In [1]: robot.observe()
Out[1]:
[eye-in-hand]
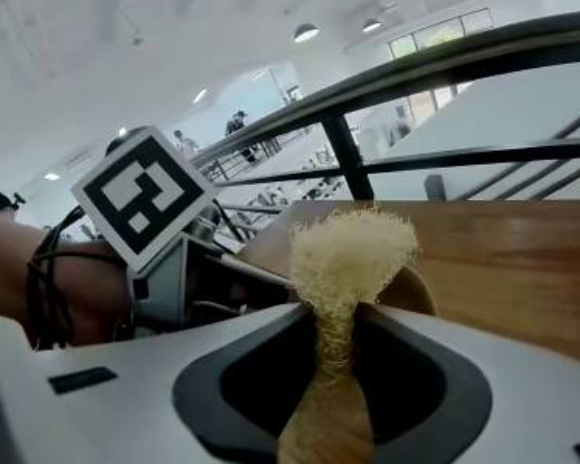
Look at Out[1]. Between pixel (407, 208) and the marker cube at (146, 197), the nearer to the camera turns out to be the marker cube at (146, 197).
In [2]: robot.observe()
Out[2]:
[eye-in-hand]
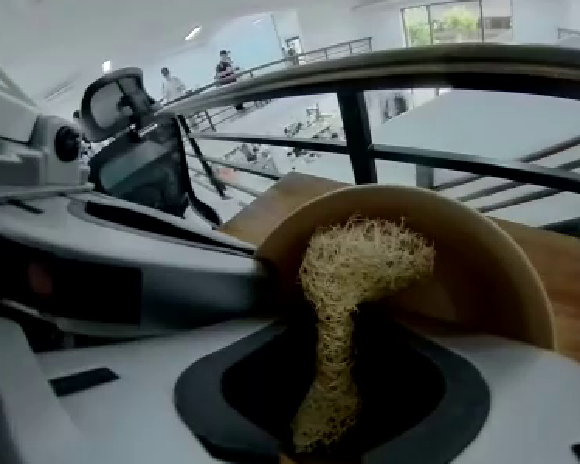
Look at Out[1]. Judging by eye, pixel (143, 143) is 13 centimeters from the camera.
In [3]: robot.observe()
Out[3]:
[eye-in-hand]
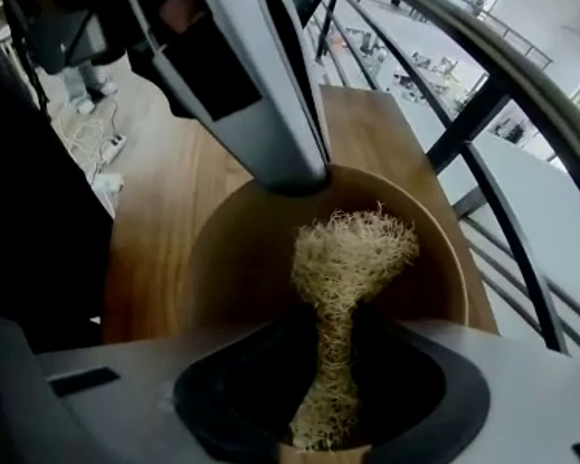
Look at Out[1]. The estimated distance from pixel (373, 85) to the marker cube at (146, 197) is 48 centimeters.
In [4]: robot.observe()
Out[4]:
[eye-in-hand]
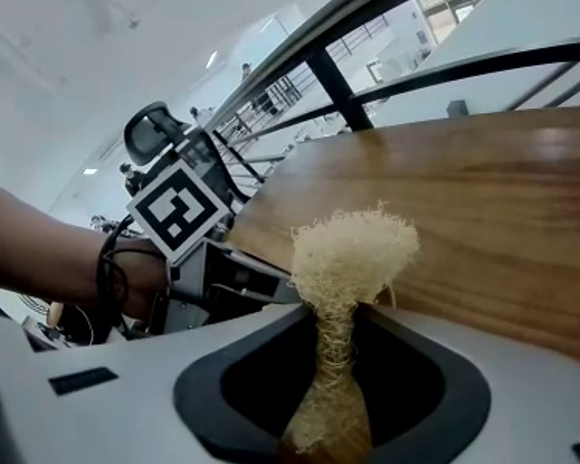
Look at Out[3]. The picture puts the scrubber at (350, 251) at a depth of 10 centimeters.
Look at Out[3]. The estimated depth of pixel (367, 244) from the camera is 10 centimeters.
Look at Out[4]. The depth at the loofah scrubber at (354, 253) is 10 centimeters.
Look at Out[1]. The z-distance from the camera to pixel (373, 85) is 41 centimeters.
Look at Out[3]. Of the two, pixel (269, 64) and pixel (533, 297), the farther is pixel (533, 297).
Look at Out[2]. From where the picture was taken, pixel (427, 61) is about 29 centimeters away.
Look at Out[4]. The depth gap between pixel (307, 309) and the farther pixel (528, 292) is 4 centimeters.
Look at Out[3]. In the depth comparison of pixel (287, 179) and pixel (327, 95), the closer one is pixel (287, 179).
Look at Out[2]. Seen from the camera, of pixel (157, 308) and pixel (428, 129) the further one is pixel (428, 129).
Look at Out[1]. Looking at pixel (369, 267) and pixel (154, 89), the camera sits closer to pixel (369, 267).
